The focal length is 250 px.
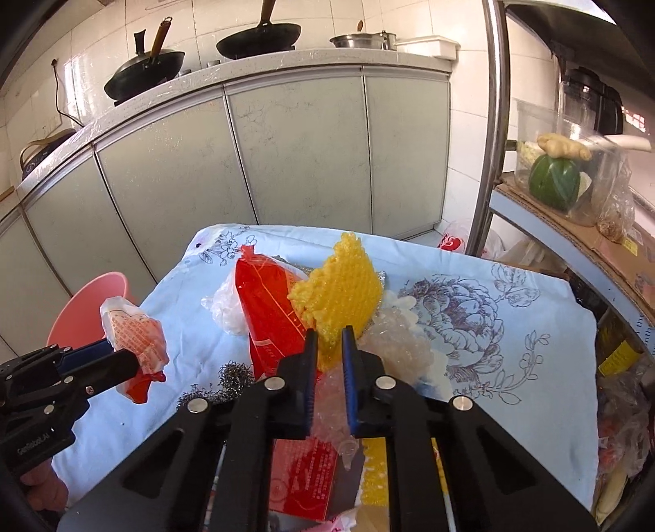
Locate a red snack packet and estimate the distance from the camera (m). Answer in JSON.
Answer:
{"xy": [270, 311], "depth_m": 0.145}

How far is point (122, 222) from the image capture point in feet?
1.793

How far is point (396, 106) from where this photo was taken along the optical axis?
676mm

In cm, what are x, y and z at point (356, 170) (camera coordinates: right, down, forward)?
(9.4, -32.2, 77.5)

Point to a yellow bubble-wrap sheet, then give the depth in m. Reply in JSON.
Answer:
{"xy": [336, 287], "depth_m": 0.141}

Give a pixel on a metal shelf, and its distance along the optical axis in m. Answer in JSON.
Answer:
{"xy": [499, 122], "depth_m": 0.288}

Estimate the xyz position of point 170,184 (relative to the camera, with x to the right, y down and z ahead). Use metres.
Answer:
(-0.431, -0.232, 0.563)

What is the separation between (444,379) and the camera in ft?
0.568

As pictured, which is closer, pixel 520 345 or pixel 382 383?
pixel 382 383

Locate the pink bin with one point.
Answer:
[82, 303]

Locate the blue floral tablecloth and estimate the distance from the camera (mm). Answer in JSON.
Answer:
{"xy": [491, 327], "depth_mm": 197}

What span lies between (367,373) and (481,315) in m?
0.179

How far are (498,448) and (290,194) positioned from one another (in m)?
0.763

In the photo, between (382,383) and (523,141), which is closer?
(382,383)

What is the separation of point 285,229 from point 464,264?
230 mm

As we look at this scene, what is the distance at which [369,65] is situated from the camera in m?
0.563

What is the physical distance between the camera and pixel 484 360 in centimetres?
17.6

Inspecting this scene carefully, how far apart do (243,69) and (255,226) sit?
0.460 m

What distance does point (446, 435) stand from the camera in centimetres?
5.9

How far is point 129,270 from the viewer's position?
632mm

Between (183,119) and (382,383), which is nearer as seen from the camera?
(382,383)

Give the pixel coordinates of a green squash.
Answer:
(553, 176)

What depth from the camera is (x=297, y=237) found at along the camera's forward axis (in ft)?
1.039
